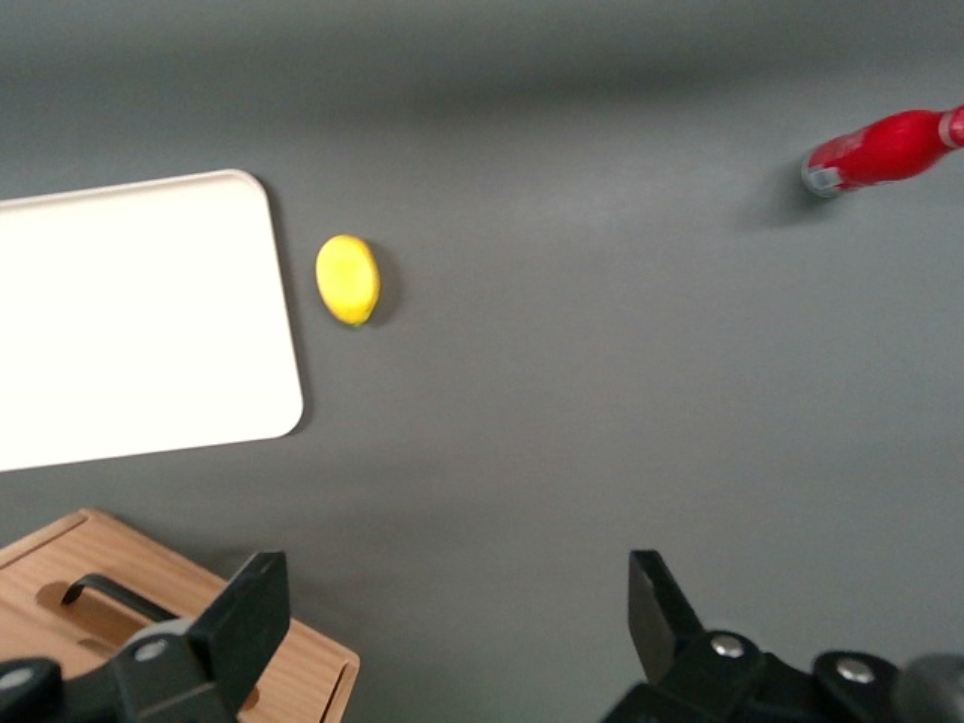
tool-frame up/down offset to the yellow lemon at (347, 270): 88 mm up.
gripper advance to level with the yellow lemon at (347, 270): 403 mm.
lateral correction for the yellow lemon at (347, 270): 126 mm left.
